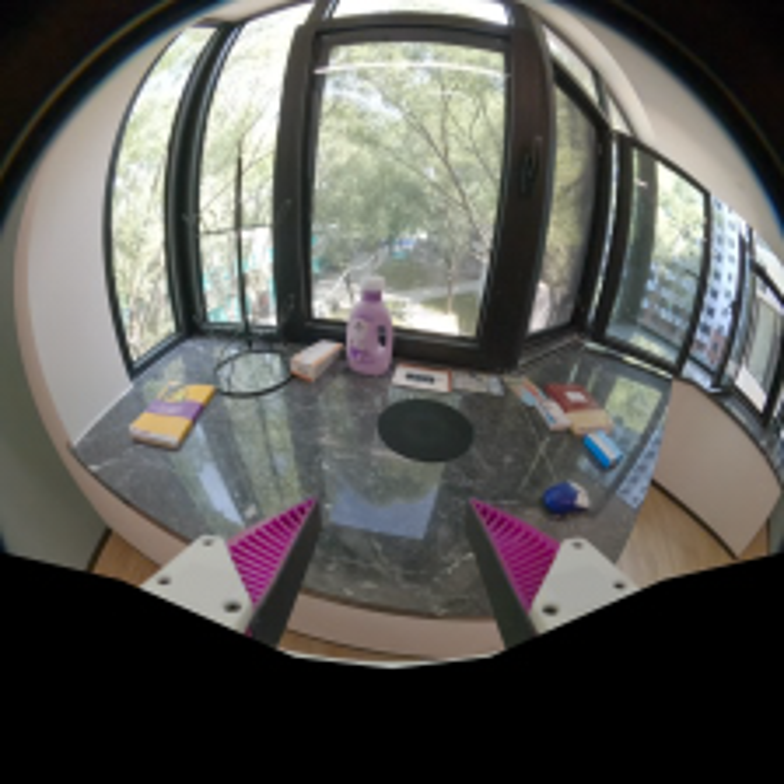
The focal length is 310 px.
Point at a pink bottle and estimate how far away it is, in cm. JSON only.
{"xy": [365, 351], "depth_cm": 82.9}
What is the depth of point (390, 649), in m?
0.44
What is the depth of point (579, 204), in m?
0.88
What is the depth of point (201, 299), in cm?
97.8
